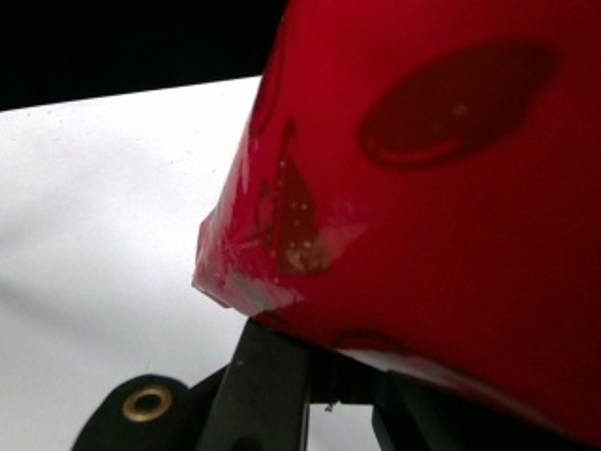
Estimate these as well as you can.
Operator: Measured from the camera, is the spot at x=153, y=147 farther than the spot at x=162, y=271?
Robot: yes
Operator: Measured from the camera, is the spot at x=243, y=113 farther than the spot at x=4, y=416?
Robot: yes
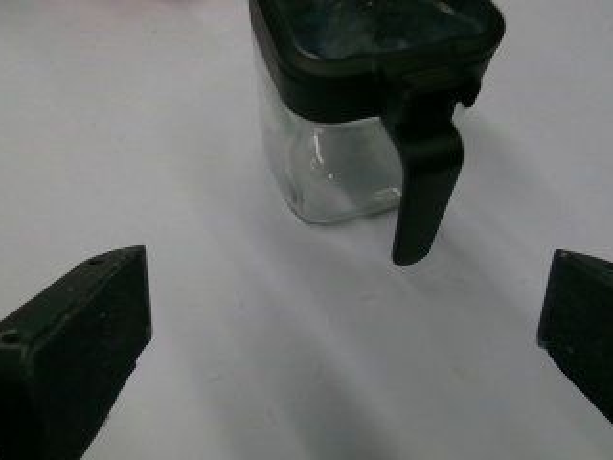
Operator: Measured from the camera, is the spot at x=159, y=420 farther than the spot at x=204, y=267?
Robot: no
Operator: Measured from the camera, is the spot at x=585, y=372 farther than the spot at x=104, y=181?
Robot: no
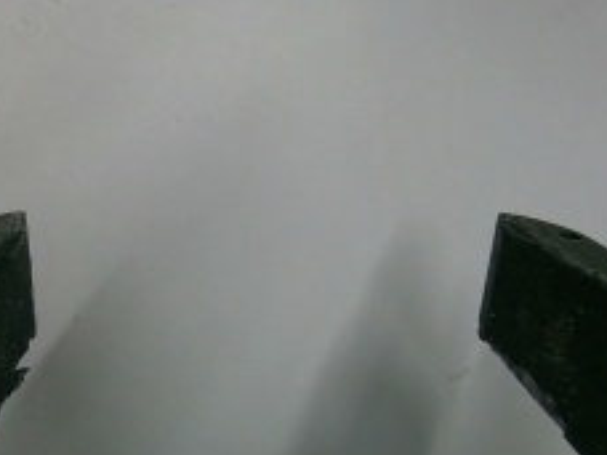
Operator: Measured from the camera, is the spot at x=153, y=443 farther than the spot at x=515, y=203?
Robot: no
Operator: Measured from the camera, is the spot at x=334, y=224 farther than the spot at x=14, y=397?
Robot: yes
